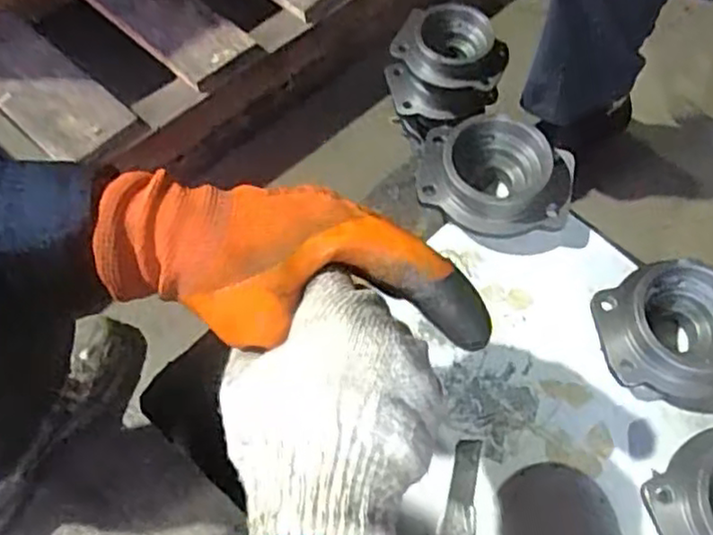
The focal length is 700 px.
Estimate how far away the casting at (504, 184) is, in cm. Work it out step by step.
Opposite edges: (415, 176), (574, 176)
Real size ≈ 12.7 cm
Size in pixels = 574 − 415 = 159 px
Depth = focal length × real size ÷ size in pixels = 700 × 12.7 ÷ 159 = 55.9 cm
